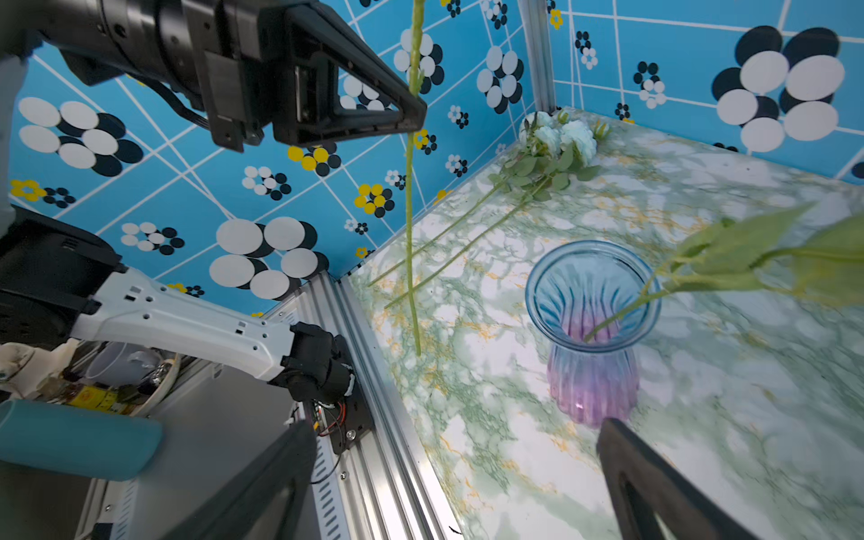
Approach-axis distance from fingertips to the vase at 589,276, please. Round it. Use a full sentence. In the gripper's forward direction, the gap from the tips to the vase at 589,276 measures 0.18 meters.
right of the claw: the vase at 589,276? Yes
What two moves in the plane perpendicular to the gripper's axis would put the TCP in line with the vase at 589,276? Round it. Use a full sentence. The in-plane displacement from the gripper axis to the vase at 589,276 amounts to 0.13 meters right and 0.05 meters down.
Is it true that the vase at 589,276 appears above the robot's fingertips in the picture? Yes.
